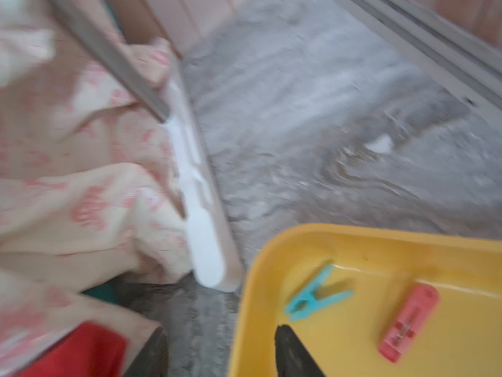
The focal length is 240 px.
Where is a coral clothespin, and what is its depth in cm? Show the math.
Position in the image: (407, 323)
Edge pixels: (387, 359), (430, 285)
Size in the image = sqrt((430 - 387)^2 + (359 - 285)^2) = 86 px
Physical size ≈ 6.1 cm
Distance from the camera = focal length * physical size / size in the image = 240 * 6.1 / 86 = 17.0 cm
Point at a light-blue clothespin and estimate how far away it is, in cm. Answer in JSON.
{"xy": [310, 298], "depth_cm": 21.4}
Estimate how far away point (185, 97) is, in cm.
36.8
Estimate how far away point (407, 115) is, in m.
0.242
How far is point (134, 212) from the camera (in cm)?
27.0
